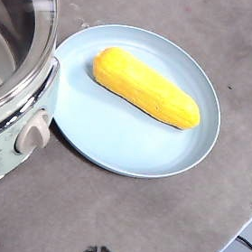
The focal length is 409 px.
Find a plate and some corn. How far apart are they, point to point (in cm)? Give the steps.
Plate: at (117, 141), depth ≈ 43.5 cm
Corn: at (145, 88), depth ≈ 44.3 cm
Gap in the image plane ≈ 6.5 cm
Depth gap = 44.3 − 43.5 = 0.8 cm
Straight-line distance = √(gap in the image plane² + depth gap²) = √(6.5² + 0.8²) = 6.5 cm
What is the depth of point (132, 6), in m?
0.539
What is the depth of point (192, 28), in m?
0.549
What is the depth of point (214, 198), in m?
0.441
